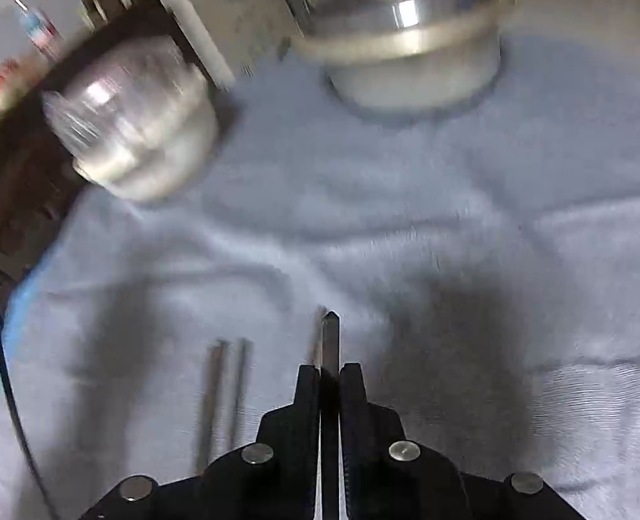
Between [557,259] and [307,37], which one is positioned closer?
[557,259]

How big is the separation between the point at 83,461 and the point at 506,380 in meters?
0.33

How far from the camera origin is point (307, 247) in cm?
29.8

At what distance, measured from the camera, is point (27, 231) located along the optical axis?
46.1 cm

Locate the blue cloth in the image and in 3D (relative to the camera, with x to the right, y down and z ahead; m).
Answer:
(574, 268), at (0.159, 0.004, 0.211)

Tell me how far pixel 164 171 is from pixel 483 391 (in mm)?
364

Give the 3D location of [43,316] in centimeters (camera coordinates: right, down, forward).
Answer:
(-33.9, 6.6, 39.3)

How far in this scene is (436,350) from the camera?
21.8cm

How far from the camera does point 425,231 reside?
0.27 m

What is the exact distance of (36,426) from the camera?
0.30 meters

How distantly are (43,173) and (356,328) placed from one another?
1.752 ft

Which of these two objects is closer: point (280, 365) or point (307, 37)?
point (280, 365)

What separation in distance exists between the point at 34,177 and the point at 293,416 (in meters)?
0.59

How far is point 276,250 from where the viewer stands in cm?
30.9

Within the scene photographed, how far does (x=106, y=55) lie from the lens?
1.877 ft

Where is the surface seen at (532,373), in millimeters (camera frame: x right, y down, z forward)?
(116, 61, 188)

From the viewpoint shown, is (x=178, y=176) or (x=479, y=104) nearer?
(x=479, y=104)

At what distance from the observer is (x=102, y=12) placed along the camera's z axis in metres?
1.08
